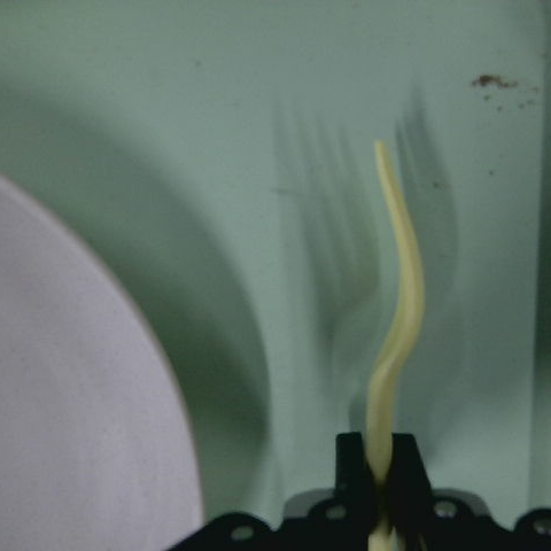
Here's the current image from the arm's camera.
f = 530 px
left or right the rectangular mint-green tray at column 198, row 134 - Left.
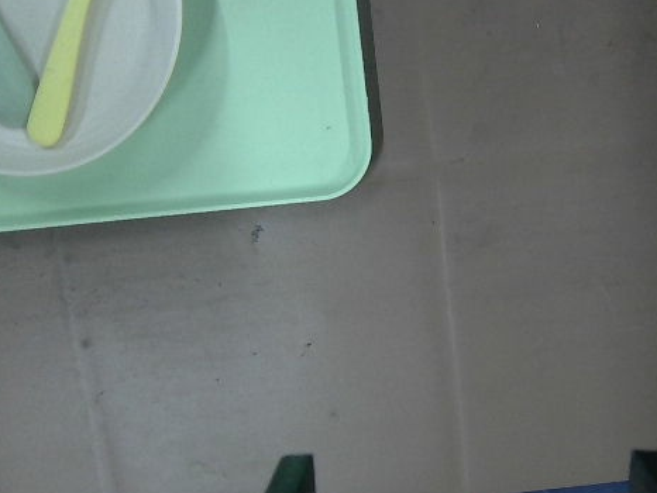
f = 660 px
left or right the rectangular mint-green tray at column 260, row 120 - Left.
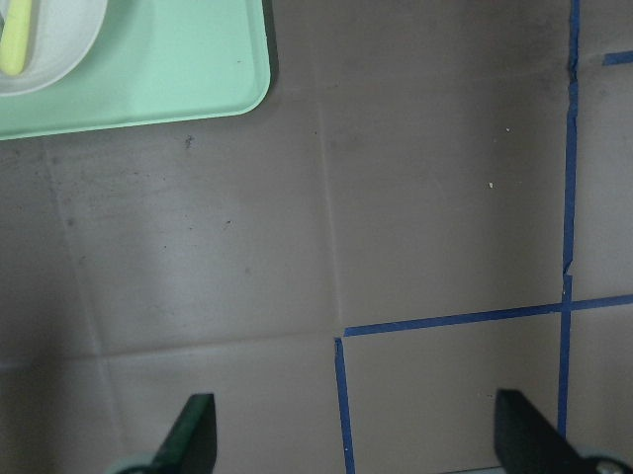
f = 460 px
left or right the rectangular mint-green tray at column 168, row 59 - Left.
